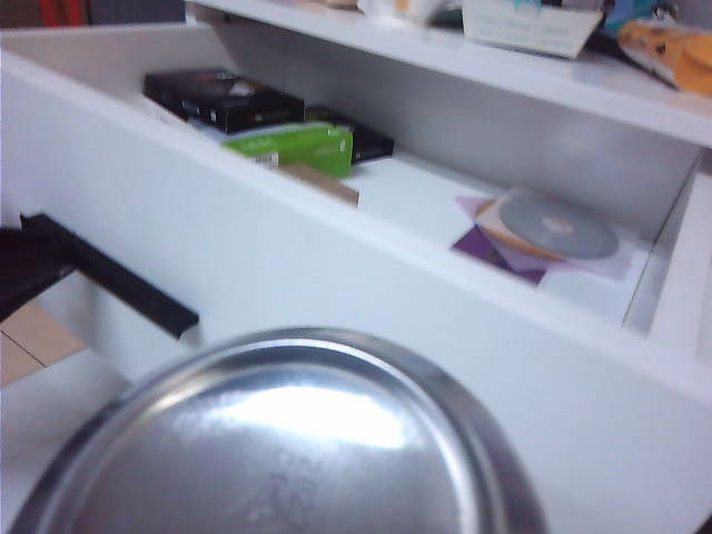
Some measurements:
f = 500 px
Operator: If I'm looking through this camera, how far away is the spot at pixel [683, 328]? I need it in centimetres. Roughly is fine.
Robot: about 20 centimetres
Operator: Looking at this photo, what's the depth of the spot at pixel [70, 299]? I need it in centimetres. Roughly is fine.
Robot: about 36 centimetres
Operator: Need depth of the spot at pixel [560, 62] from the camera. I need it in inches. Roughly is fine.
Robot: about 18 inches
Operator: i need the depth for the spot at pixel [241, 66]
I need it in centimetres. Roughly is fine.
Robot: about 64 centimetres
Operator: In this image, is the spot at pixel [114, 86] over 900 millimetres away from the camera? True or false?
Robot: false
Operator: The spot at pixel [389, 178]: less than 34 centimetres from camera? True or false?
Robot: false
